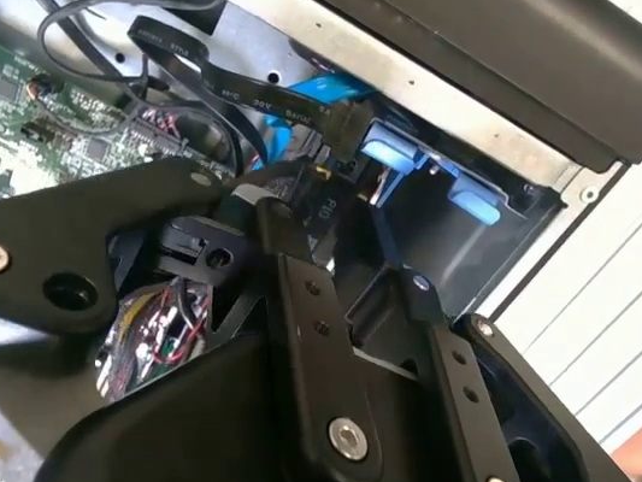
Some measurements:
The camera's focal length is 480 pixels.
camera range to the connector at (341,124): 0.122 meters
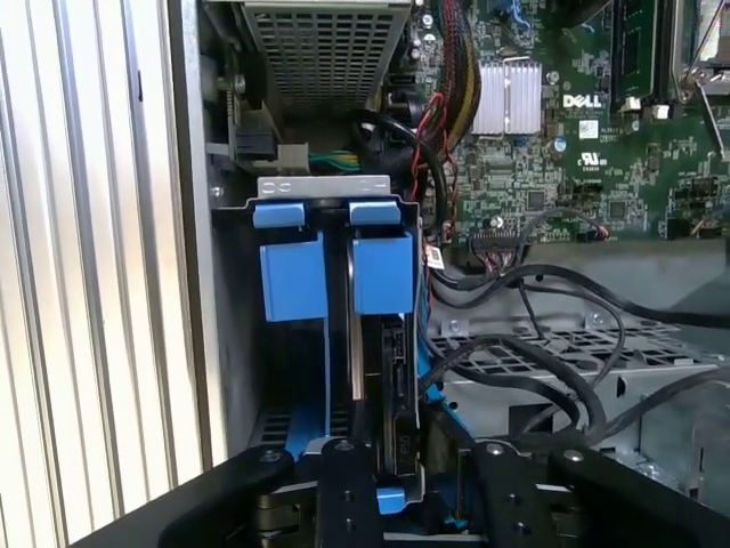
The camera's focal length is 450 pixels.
camera range to the perforated grey cage at (647,353): 0.258 meters
